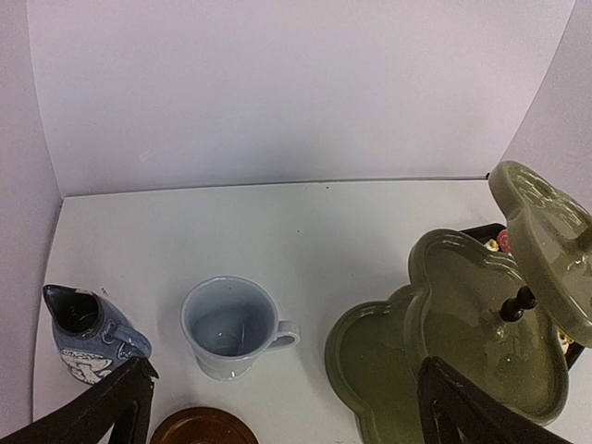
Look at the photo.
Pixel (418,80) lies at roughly 53.8 cm from the camera.
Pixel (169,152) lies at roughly 48.6 cm from the camera.
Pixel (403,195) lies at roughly 64.1 cm from the camera.
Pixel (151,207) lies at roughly 47.3 cm from the camera.
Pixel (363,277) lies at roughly 45.4 cm from the camera.
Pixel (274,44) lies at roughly 41.6 cm from the camera.
